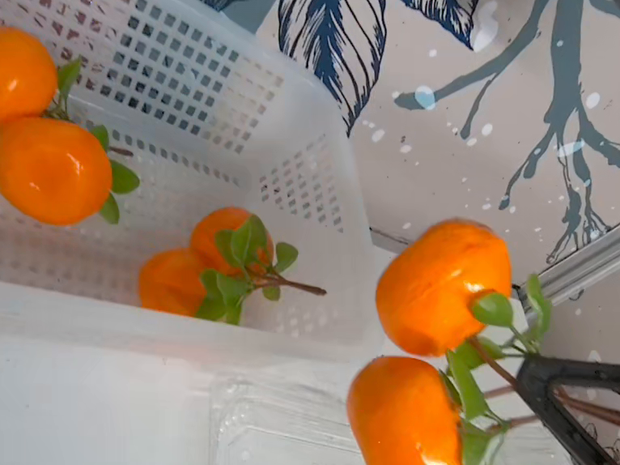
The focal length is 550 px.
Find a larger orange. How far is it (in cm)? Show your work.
Position in the image: (456, 262)
Opposite edges: (388, 337), (501, 239)
Apparent size = √((501 − 388)² + (337 − 239)²) = 150 px
Real size ≈ 6.2 cm
Depth = focal length × real size ÷ apparent size = 550 × 6.2 ÷ 150 = 22.7 cm
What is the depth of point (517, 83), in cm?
54.1
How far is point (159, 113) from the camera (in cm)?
45.2
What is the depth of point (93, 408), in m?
0.34
